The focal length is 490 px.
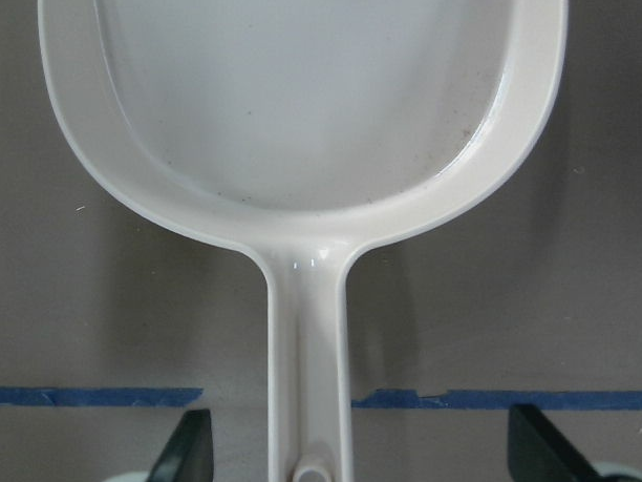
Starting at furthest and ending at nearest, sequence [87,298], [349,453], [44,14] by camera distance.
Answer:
1. [87,298]
2. [44,14]
3. [349,453]

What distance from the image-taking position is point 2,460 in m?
0.256

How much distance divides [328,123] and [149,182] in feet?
0.298

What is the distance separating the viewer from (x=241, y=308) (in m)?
0.251

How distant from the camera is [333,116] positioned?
0.244 metres

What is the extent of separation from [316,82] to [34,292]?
181 mm

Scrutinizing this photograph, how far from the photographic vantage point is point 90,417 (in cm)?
25.5

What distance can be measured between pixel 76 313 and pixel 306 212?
134mm

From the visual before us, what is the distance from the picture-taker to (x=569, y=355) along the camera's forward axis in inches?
9.81

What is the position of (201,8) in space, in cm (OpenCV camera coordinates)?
(-5.9, -11.5, 24.1)

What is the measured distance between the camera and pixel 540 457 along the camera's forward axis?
12.4cm

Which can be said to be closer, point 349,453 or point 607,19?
point 349,453

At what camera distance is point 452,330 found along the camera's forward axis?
249 millimetres

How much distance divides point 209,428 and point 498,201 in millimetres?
177

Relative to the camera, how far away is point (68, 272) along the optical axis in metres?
0.252

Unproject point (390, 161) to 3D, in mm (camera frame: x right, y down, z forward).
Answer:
(35, -40, 244)

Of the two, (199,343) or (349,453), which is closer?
(349,453)

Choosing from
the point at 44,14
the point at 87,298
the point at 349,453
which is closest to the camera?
the point at 349,453

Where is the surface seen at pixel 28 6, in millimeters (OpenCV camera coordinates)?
(-148, -119, 245)

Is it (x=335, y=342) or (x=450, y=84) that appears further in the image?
(x=450, y=84)

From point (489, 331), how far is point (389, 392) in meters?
0.060

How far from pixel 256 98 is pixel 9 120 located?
127mm

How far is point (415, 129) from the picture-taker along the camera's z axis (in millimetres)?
243
